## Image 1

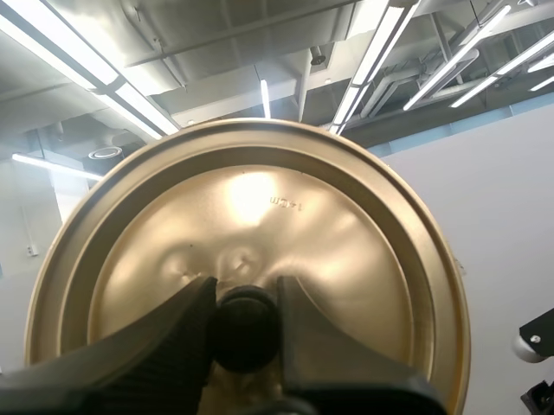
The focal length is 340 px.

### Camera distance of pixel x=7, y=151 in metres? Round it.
3.4 m

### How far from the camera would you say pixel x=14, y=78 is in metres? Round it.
2.1 m

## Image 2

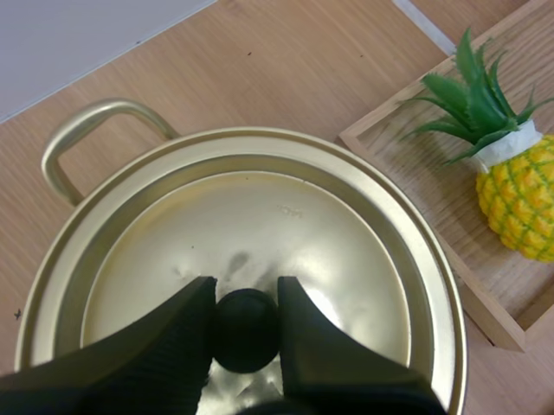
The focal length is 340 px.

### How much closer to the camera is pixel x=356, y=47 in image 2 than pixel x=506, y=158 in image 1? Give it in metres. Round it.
0.3 m

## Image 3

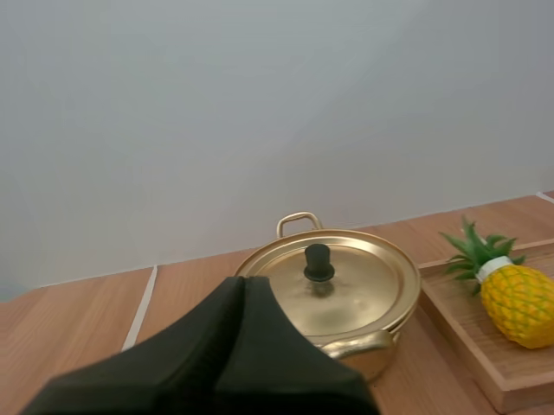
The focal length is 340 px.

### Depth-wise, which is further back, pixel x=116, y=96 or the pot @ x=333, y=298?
Pixel x=116, y=96

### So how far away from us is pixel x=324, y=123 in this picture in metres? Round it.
0.5 m

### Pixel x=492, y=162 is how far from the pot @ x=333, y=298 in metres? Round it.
0.4 m

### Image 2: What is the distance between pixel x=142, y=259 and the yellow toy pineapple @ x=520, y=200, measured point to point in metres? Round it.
0.2 m

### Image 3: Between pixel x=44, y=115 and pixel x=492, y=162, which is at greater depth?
Pixel x=492, y=162

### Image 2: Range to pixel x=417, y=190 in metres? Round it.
0.2 m

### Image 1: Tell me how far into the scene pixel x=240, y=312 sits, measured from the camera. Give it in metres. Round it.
0.1 m

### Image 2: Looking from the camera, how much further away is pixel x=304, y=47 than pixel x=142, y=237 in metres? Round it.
0.1 m

